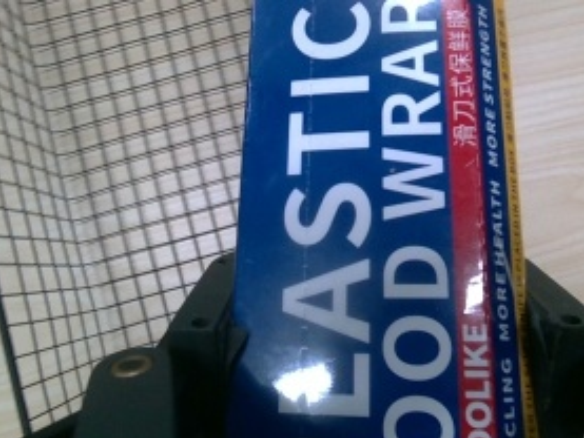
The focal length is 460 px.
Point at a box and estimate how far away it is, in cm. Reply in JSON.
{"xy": [382, 411], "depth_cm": 7.2}
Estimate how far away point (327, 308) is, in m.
0.08
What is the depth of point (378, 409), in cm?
7.2
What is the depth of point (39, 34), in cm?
26.5
